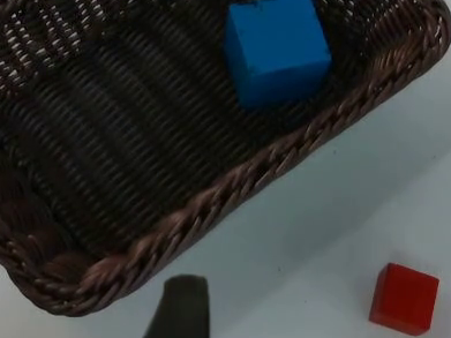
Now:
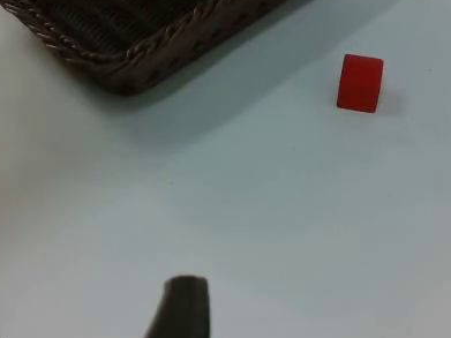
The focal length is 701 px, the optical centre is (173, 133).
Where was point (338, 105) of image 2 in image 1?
[372, 319]
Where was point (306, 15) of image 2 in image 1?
[344, 148]
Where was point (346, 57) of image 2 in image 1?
[390, 266]
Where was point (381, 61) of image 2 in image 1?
[436, 280]
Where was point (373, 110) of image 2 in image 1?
[418, 333]
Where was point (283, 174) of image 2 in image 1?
out of view
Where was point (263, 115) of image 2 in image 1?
[273, 324]
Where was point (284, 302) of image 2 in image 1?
out of view
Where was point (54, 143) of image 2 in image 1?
out of view
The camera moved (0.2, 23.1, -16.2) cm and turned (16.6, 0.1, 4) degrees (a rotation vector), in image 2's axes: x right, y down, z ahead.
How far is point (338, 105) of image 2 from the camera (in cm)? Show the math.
Match in image 1: (372, 319)
Lens distortion: small
Corrected for the turn = (372, 319) rotated by (-16.6, -0.1, -4) degrees = (418, 544)
Disparity in y = 544 - 105 = 439 px
Pixels from centre = 544 - 133 = 411 px
Depth = (focal length × move down - pixels from centre × move ahead) / disparity = (701 × 23.1 - 411 × (-16.2)) / 439 = (16193.1 - (-6658.2)) / 439 = 22851.3 / 439 = 52.1 cm
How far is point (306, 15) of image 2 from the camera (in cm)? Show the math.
Match in image 1: (344, 148)
Lens distortion: small
Corrected for the turn = (344, 148) rotated by (-16.6, -0.1, -4) degrees = (359, 345)
Disparity in y = 345 - 15 = 330 px
Pixels from centre = 345 - 133 = 212 px
Depth = (focal length × move down - pixels from centre × move ahead) / disparity = (701 × 23.1 - 212 × (-16.2)) / 330 = (16193.1 - (-3434.4)) / 330 = 19627.5 / 330 = 59.5 cm
